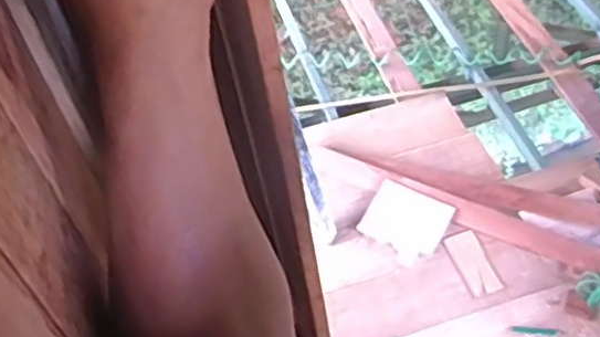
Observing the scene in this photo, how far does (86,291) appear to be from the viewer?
339 millimetres

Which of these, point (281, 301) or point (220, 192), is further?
point (281, 301)

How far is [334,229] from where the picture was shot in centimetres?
188.7

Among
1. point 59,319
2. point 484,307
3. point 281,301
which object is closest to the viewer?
point 59,319

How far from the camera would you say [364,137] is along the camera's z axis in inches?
80.84

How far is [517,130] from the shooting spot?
2.03 m

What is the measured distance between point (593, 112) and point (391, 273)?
0.85 meters

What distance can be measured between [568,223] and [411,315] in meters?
0.46

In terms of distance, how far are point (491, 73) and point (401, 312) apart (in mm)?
919

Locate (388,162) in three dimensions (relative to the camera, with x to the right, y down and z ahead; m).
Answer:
(0.246, -0.016, 1.963)

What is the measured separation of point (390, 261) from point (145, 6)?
1590mm

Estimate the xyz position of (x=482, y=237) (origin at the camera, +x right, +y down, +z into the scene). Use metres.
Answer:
(0.464, 0.173, 1.797)

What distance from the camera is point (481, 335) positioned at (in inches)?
63.69

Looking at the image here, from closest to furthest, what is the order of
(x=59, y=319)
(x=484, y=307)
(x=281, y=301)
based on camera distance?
(x=59, y=319) → (x=281, y=301) → (x=484, y=307)

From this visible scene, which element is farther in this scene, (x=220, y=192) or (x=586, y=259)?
(x=586, y=259)

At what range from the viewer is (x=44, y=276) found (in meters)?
0.28

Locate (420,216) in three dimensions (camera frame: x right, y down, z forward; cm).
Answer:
(31.5, 12.2, 185.1)

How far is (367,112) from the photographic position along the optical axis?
2200mm

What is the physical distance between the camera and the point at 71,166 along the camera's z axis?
1.193ft

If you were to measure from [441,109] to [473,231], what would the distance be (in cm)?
45.0

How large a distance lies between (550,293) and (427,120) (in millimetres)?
656

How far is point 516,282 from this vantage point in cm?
169.3
